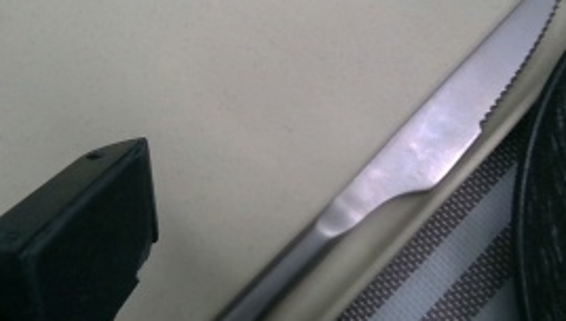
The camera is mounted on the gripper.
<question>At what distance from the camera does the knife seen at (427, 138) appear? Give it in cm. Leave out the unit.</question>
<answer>14.9</answer>
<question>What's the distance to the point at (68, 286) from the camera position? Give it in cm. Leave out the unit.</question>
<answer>7.0</answer>
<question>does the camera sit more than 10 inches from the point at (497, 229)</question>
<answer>nope</answer>
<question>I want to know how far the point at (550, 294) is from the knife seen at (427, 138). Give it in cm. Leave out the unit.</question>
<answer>5.8</answer>
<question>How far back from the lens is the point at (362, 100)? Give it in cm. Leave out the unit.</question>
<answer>15.8</answer>
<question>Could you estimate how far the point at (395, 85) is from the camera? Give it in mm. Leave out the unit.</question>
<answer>157</answer>
